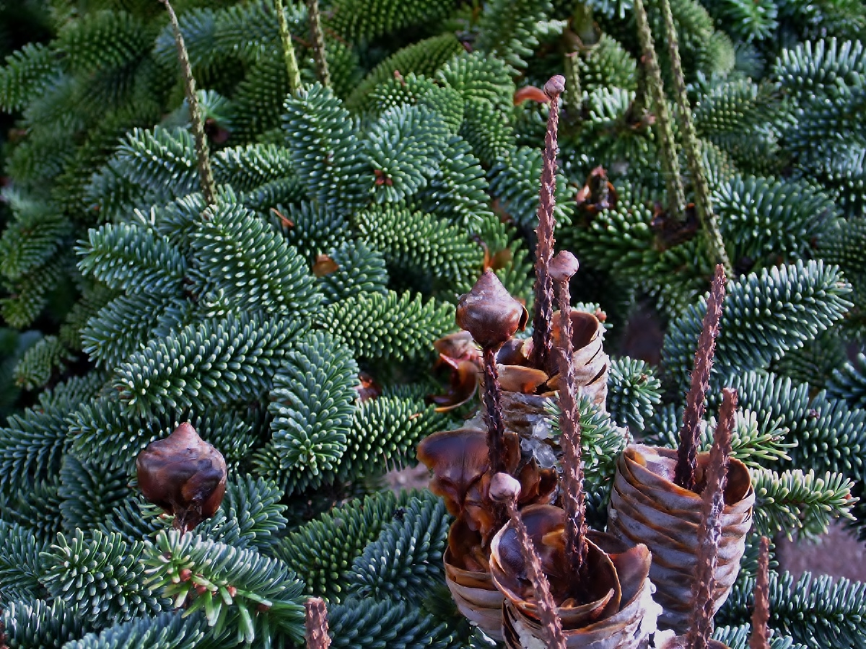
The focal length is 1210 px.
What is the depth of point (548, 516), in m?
0.38
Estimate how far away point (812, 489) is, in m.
0.46
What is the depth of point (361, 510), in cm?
51.2
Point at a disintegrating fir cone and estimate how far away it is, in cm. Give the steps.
Position in the image: (182, 477)
Opposite edges: (165, 438), (203, 520)
Apparent size = √((203 − 165)² + (520 − 438)²) = 90 px
Real size ≈ 3.0 cm
Depth = focal length × real size ÷ apparent size = 1210 × 3.0 ÷ 90 = 40.3 cm
